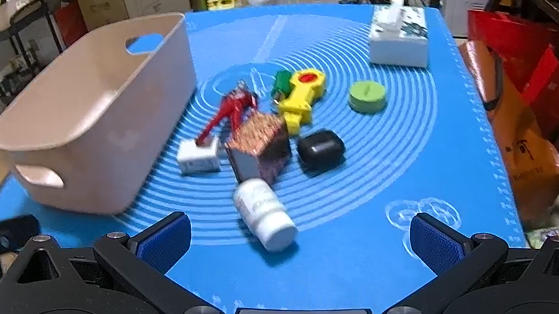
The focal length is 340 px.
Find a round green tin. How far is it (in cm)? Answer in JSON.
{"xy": [367, 96], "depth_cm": 42.4}
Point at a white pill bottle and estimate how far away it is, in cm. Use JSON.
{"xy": [263, 212], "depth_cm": 28.3}
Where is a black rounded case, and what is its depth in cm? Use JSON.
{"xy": [321, 150], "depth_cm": 35.4}
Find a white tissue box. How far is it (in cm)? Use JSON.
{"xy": [400, 36], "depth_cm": 47.7}
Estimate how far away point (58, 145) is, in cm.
24.6
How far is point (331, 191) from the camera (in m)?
0.339
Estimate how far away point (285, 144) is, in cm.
35.8
